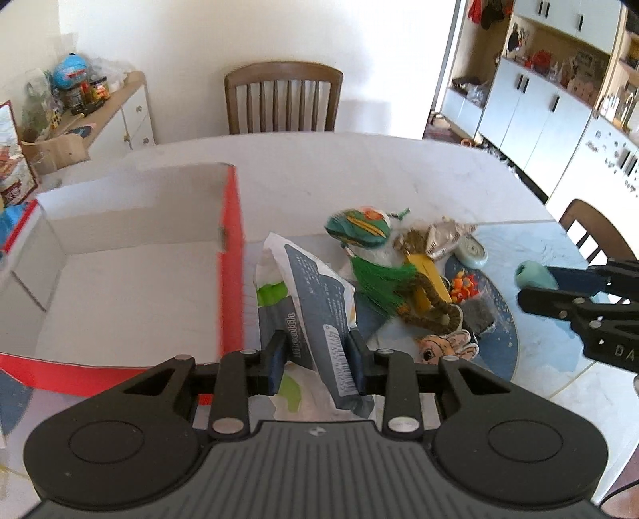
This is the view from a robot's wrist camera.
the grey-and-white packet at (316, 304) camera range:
13.3 cm
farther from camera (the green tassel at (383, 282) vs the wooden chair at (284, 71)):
The wooden chair
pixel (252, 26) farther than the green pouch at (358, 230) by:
50.9 cm
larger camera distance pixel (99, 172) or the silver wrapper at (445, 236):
Pixel (99, 172)
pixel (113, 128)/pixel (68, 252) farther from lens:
Pixel (113, 128)
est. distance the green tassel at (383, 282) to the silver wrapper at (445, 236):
10.1 cm
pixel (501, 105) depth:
189.1 cm
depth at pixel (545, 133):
156.1 cm
